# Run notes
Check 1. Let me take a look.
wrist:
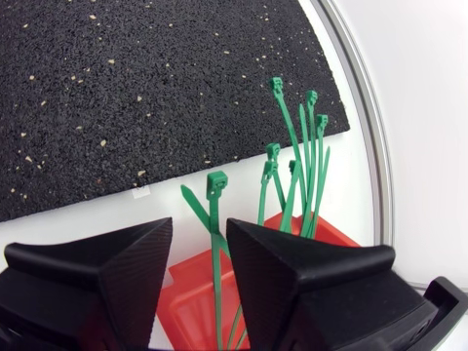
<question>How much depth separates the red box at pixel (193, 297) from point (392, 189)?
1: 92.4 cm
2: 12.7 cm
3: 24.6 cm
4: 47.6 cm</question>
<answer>3</answer>
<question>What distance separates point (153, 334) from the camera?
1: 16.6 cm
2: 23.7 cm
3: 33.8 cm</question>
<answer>1</answer>
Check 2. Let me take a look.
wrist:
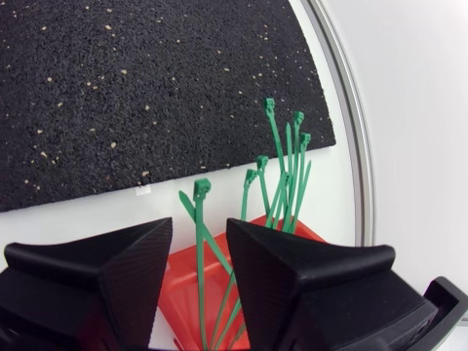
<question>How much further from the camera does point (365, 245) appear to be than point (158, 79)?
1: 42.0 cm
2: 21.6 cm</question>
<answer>2</answer>
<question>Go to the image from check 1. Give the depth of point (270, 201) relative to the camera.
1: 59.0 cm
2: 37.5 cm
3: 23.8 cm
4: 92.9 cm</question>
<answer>3</answer>
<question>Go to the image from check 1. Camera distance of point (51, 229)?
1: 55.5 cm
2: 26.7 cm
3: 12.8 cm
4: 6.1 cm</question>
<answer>3</answer>
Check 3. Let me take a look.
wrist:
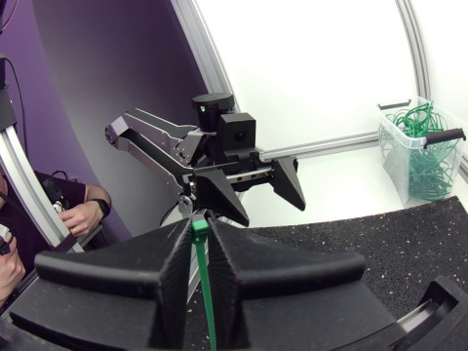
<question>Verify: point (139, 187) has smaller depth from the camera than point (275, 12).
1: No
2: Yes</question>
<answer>1</answer>
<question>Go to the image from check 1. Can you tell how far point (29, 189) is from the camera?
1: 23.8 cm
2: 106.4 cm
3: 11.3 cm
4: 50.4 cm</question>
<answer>3</answer>
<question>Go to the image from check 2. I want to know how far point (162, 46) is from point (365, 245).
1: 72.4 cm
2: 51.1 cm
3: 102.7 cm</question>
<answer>2</answer>
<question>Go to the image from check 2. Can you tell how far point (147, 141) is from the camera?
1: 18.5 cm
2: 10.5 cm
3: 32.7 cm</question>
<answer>1</answer>
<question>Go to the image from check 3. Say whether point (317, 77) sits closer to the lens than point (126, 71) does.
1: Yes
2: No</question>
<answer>1</answer>
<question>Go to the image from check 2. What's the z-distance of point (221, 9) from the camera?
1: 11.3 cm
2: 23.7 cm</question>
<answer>2</answer>
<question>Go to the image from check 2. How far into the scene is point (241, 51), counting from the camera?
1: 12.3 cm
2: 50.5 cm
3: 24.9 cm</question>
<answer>3</answer>
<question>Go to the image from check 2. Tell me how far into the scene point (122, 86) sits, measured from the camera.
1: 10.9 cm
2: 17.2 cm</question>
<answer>2</answer>
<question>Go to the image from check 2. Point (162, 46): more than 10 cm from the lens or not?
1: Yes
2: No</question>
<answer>1</answer>
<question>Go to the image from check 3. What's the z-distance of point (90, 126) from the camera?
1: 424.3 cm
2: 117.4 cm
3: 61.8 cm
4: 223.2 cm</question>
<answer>2</answer>
